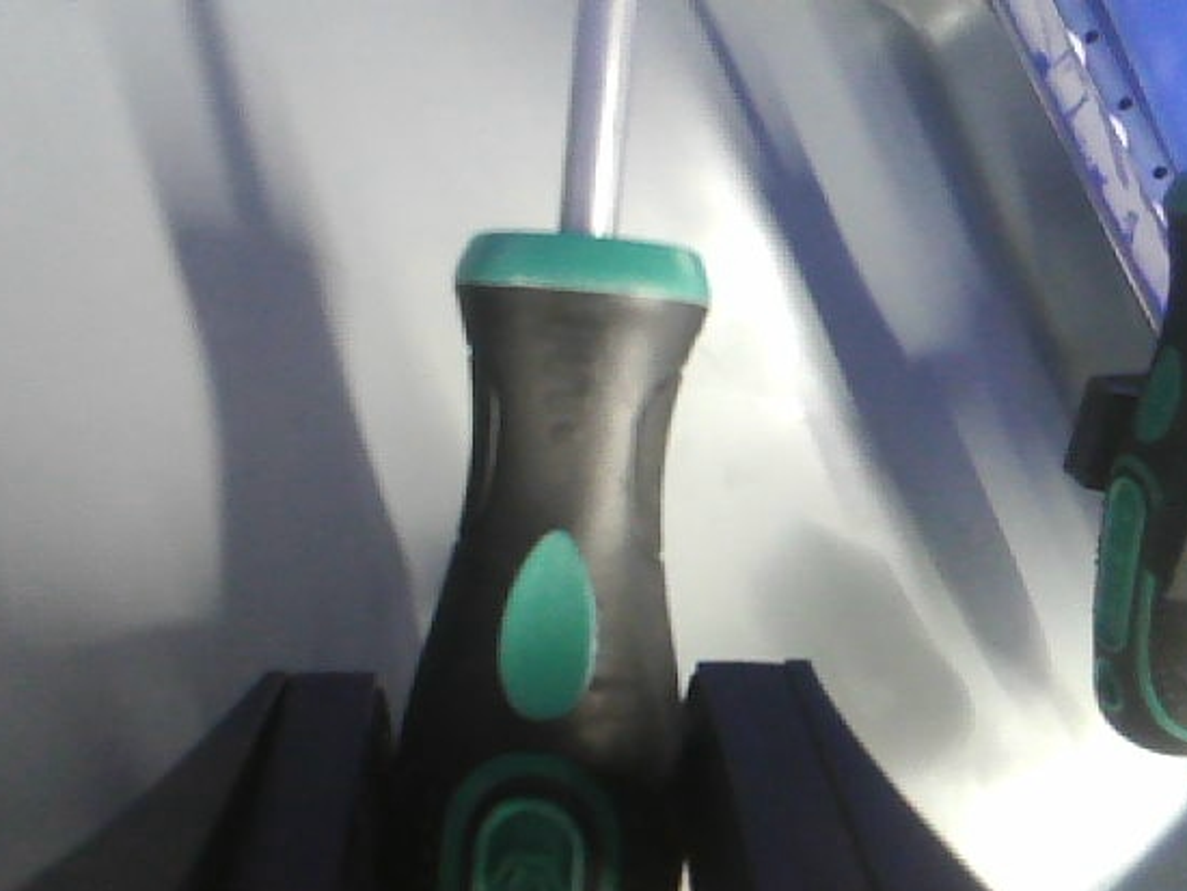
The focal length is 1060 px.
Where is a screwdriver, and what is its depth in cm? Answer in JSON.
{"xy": [1172, 594], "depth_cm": 18.0}
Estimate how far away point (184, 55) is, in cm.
16.4
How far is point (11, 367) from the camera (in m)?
0.140
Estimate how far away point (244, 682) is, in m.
0.143
